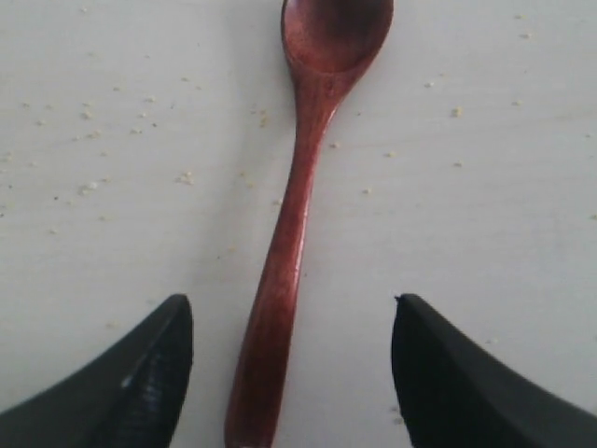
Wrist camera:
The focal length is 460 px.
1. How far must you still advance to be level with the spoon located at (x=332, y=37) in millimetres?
91 millimeters.
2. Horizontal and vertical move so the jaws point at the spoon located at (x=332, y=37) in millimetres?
Translate 16 millimeters right and 70 millimeters up.
